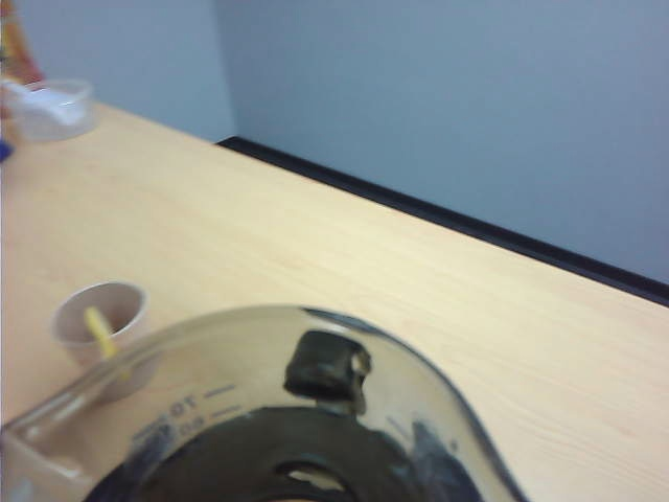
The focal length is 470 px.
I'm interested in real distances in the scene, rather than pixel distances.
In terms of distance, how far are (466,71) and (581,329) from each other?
123.7 centimetres

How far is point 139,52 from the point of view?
6.114 feet

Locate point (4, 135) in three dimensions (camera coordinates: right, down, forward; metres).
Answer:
(-0.663, -0.225, 0.939)

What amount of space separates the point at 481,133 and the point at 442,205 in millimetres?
347

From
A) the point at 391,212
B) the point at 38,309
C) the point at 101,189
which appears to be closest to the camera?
the point at 38,309

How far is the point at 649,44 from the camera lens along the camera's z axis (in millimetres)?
1236

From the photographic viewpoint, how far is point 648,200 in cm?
147.2

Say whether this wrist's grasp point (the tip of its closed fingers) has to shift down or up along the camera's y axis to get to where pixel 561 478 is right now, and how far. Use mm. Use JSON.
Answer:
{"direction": "down", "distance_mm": 140}

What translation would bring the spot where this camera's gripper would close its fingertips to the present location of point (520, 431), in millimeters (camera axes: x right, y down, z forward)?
(160, 116, 306)

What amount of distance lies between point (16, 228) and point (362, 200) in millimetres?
490

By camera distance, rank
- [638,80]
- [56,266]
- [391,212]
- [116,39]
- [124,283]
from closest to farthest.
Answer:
[124,283], [56,266], [391,212], [638,80], [116,39]

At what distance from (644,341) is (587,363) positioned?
0.242 ft

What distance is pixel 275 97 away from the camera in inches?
82.67

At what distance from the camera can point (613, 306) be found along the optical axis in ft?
1.716

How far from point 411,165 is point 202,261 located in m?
1.391

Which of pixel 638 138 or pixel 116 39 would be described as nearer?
pixel 638 138

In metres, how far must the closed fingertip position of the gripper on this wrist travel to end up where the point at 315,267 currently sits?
0.492

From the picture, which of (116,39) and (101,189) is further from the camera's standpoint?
(116,39)

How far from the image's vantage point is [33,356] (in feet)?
1.562

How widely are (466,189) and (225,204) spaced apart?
1.259 meters

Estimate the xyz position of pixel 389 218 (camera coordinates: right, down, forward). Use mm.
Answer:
(70, -45, 678)

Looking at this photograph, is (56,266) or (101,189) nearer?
(56,266)

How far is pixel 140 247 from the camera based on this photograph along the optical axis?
62.5cm

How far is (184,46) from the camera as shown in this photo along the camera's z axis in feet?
6.599

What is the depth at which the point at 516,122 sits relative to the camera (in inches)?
60.51

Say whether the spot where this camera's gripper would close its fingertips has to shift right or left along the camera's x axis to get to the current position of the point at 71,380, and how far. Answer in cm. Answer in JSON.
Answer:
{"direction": "left", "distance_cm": 24.4}

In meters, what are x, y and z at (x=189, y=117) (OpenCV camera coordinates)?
(-0.688, -0.602, 2.178)
